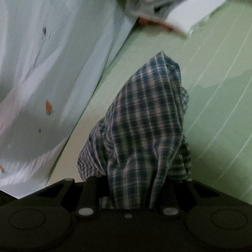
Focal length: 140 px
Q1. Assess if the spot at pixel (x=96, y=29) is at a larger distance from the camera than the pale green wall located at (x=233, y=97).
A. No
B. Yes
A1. B.

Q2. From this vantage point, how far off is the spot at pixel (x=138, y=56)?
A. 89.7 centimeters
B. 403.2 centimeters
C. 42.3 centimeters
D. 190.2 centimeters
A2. C.

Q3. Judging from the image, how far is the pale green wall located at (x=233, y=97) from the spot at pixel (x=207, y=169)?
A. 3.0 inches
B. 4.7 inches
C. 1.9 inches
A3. B.

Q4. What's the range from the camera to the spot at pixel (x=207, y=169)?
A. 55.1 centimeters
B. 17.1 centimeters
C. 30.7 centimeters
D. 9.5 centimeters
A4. B.

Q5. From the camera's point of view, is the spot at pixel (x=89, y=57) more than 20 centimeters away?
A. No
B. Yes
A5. B.

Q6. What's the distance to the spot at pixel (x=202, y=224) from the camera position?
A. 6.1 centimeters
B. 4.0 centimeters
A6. B.

